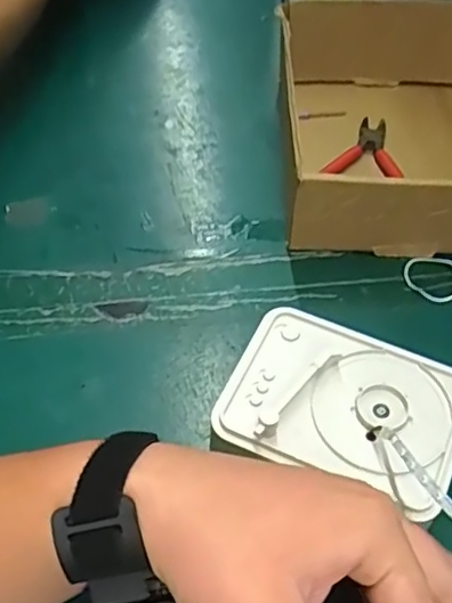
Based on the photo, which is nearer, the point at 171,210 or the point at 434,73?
the point at 171,210

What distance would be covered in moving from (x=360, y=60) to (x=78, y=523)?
0.472 m

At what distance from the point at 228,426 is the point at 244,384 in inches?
1.06

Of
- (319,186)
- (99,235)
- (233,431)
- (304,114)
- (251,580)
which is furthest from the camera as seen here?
(304,114)

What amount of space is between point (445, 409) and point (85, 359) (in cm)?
21.8

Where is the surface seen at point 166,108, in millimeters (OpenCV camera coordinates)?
(-50, -158, 572)

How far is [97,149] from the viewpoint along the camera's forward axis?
1.787 ft

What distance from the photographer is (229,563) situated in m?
0.244

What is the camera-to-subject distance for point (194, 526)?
0.832 feet

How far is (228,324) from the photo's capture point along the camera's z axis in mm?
449

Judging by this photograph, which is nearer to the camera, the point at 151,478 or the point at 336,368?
the point at 151,478

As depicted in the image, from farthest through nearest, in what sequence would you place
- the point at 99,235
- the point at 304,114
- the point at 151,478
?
the point at 304,114
the point at 99,235
the point at 151,478

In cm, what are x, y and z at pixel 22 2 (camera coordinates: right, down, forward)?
(-16.3, -23.7, 55.6)

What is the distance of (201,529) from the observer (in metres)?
0.253

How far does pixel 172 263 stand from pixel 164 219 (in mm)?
40

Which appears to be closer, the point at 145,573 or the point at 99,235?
the point at 145,573

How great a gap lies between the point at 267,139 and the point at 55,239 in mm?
199

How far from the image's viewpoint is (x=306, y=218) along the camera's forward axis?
1.527 feet

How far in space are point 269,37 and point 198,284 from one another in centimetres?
31.4

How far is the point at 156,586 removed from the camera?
0.279 metres

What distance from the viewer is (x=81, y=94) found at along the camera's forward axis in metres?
0.594

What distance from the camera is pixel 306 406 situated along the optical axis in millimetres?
366

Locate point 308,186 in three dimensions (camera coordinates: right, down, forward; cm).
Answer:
(5.2, -7.2, 43.9)
